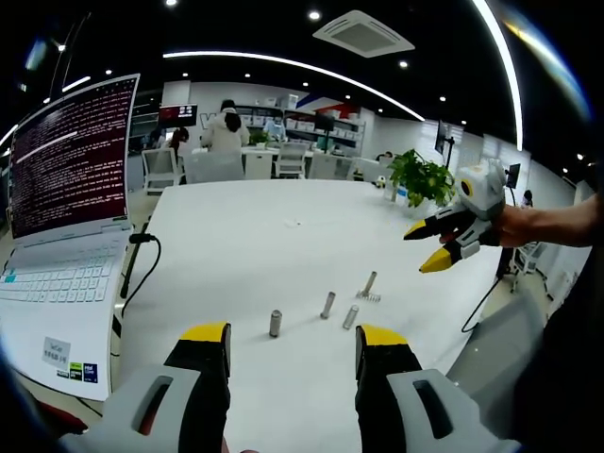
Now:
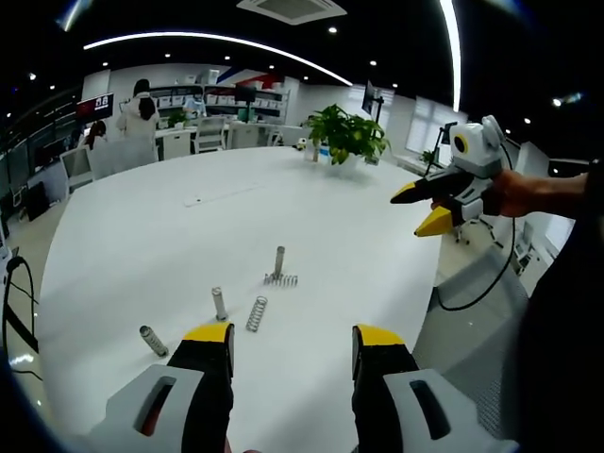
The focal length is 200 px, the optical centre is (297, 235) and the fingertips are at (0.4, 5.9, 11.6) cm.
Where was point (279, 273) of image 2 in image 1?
[368, 291]
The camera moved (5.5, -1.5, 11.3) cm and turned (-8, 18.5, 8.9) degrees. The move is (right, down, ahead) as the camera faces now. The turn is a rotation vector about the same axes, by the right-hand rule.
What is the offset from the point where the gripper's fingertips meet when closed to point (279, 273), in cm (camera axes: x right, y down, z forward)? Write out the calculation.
In image 1: (368, 291)
Lens distortion: too large to triangulate
Depth ≈ 31.2 cm
Right of the camera = (x - centre x) × depth / focal length = (279 - 297) × 31.2 / 200 = -2.8 cm
Down from the camera = (y - centre y) × depth / focal length = (273 - 235) × 31.2 / 200 = 5.9 cm
Offset = (right, down, depth) - fingertips = (-2.8, 5.9, 31.2) - (0.4, 5.9, 11.6) = (-3.2, 0.0, 19.6) cm
Between the fingers? no
